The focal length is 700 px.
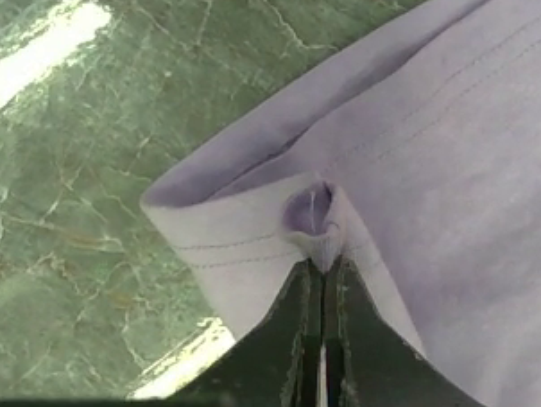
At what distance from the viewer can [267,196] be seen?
19.3 cm

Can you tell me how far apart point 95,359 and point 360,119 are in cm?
10.6

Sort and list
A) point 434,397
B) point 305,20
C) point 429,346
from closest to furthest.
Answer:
point 434,397 → point 305,20 → point 429,346

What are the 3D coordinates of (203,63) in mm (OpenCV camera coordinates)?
(-18, -39, 198)

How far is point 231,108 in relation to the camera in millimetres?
202

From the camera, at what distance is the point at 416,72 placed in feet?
0.675

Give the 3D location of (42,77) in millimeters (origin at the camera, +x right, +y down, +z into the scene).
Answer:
(-61, -34, 194)

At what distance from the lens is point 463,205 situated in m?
0.217

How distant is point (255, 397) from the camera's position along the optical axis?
3.11 inches

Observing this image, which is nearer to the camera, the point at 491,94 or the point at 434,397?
the point at 434,397

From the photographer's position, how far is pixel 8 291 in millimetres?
206

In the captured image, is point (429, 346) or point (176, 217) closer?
point (176, 217)

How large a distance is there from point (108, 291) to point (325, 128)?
79 millimetres

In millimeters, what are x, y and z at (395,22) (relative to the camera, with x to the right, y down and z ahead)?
(36, -53, 202)

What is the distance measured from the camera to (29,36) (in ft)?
0.627

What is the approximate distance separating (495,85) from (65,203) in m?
0.131

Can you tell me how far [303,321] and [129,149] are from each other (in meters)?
0.110

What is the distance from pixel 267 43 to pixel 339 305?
0.347ft

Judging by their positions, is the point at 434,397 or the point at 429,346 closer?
the point at 434,397

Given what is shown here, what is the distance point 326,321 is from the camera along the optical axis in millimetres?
107

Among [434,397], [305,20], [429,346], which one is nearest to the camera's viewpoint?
[434,397]

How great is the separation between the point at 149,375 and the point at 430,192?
10.2 centimetres

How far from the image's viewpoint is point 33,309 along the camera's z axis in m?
0.209
